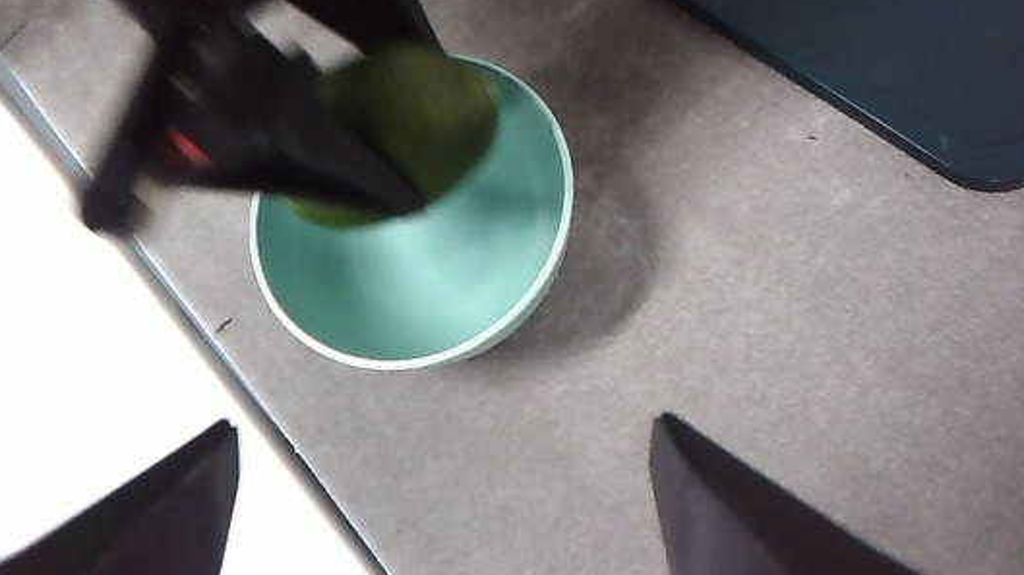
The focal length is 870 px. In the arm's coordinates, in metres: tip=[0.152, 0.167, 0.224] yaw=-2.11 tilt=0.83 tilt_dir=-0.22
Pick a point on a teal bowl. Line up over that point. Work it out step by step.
Teal bowl: at (424, 287)
Going straight down, the gripper lands at: (632, 548)
Offset right in the picture ≈ -0.072 m
Offset up in the picture ≈ 0.098 m
Picture right, in the arm's axes = (cos(yaw), sin(yaw)) = (cos(-2.11), sin(-2.11)) = (-0.513, -0.858)
Picture up, in the arm's axes = (-sin(yaw), cos(yaw)) = (0.858, -0.513)
Move = offset right · picture right + offset up · picture up = -0.072 · (-0.513, -0.858) + 0.098 · (0.858, -0.513) = (0.121, 0.012) m
New position = tip + move = (0.152, 0.167) + (0.121, 0.012) = (0.273, 0.179) m
Distance to move = √(0.121² + 0.012²) = 0.122 m
Lined up before moving (within 0.02 m)? 0.122 ≥ 0.02, so no
